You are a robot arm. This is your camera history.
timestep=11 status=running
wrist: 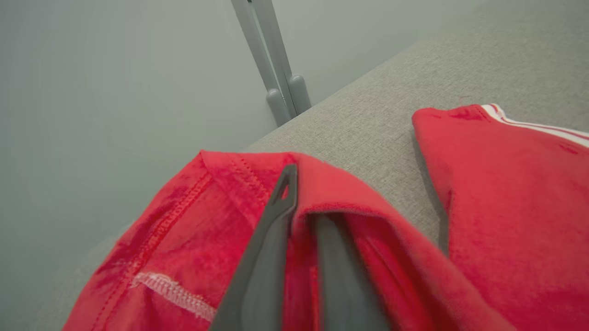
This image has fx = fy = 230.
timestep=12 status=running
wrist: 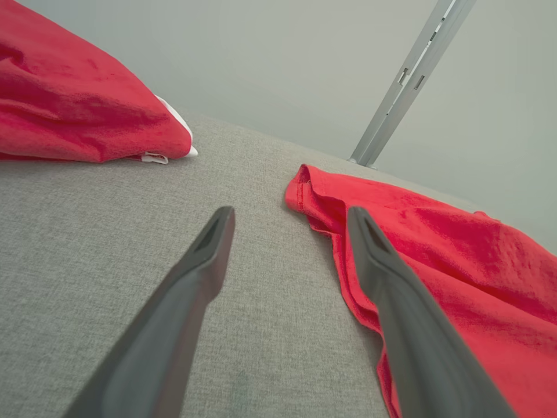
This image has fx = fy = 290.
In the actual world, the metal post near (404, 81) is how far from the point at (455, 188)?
0.388 metres
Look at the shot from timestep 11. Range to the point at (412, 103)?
0.219 metres
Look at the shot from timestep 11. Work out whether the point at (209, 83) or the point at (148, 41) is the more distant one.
the point at (209, 83)
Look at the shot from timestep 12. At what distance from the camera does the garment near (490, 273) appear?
0.252 metres
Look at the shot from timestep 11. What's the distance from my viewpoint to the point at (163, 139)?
0.457 metres
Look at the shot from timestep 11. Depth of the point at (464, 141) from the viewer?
0.150 metres
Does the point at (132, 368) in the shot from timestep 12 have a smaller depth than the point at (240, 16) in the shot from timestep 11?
yep
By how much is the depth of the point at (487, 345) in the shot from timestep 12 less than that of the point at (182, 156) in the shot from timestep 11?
0.271 metres
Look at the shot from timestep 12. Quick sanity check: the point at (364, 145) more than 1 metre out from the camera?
nope
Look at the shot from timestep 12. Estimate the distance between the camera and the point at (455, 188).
0.851 metres
